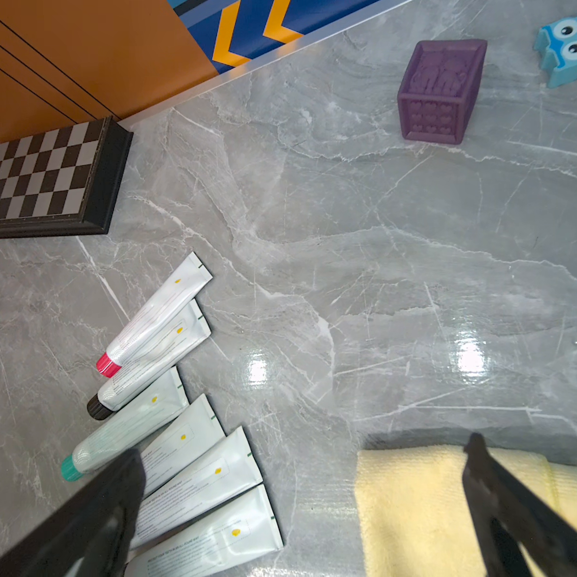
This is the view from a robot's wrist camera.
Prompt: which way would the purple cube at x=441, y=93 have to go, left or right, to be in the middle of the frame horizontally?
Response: left

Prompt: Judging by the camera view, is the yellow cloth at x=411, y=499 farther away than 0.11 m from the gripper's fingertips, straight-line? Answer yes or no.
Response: yes

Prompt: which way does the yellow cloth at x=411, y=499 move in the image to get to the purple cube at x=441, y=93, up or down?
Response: up

